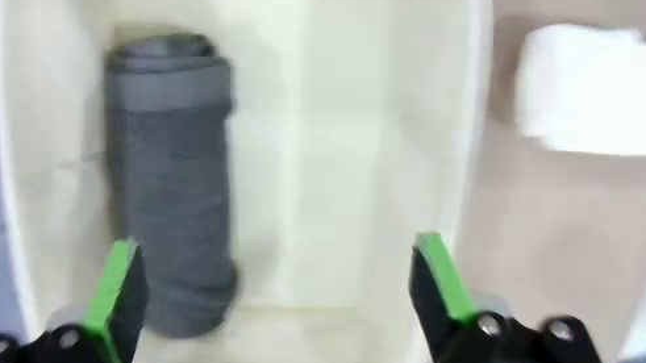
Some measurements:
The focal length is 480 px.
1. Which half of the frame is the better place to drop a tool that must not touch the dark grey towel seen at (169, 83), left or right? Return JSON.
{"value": "right"}
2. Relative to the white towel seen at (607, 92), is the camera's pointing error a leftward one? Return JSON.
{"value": "yes"}
